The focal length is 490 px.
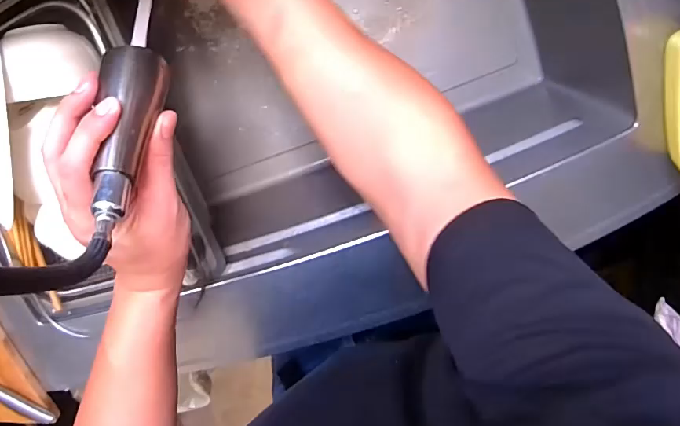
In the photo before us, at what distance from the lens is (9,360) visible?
487 mm

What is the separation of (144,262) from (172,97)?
35.4 centimetres

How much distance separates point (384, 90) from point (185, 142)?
353 millimetres

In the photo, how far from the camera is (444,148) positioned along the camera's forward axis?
1.082 feet

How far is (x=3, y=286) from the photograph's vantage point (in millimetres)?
135

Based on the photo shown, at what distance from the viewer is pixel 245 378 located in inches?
57.14

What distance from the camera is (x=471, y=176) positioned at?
1.085ft

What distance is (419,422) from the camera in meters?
0.25

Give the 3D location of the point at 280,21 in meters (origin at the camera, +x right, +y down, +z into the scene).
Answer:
(-0.041, -0.144, 0.344)

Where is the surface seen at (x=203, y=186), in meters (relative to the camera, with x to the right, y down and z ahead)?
(-0.179, -0.035, 0.621)

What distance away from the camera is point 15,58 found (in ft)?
1.05

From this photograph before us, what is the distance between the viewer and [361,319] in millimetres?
499

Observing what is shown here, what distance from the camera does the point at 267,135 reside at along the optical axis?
60.1cm

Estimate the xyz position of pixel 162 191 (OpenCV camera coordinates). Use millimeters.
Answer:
(-111, -13, 288)
